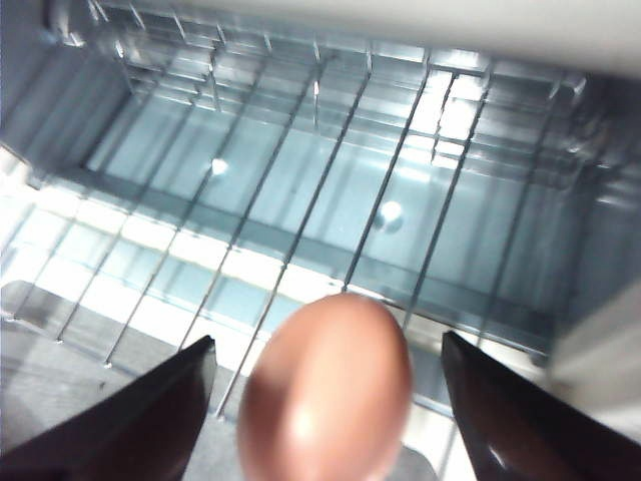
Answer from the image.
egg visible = Yes.
